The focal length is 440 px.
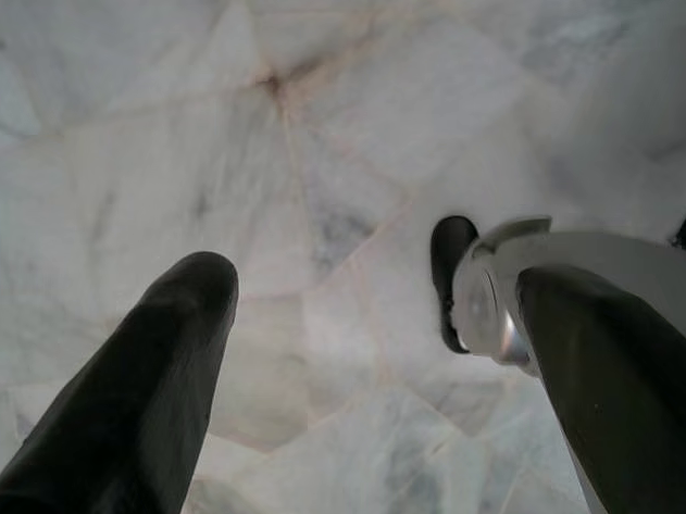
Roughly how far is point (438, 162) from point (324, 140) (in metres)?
0.163

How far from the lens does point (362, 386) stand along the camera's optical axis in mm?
667

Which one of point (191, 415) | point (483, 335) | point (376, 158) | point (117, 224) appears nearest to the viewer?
point (191, 415)

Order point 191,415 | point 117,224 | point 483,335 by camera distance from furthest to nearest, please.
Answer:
point 117,224 > point 483,335 > point 191,415

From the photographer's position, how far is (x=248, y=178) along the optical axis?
25.81 inches

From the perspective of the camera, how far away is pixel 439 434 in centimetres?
65.8

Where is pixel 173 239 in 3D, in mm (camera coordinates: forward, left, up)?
(691, 263, 27)

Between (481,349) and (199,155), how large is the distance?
0.534 m

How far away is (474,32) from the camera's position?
22.78 inches

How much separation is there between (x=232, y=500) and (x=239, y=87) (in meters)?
0.656

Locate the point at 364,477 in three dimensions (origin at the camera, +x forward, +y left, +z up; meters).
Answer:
(0.687, -0.035, -0.344)

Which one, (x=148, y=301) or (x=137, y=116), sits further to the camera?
(x=137, y=116)

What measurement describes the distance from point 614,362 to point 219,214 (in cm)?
65.0

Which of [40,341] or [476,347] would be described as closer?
[476,347]

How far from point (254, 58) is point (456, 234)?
377 mm

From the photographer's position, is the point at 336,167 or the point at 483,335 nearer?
the point at 483,335

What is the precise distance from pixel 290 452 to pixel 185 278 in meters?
0.692

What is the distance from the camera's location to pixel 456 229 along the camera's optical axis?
59.1 cm

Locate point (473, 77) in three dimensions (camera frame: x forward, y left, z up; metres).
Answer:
(0.586, -0.175, 0.239)

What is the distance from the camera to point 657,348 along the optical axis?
0.065 meters

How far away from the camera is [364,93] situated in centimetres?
61.1

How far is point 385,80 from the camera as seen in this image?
60.4 cm

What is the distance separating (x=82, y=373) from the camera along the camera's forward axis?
62 mm
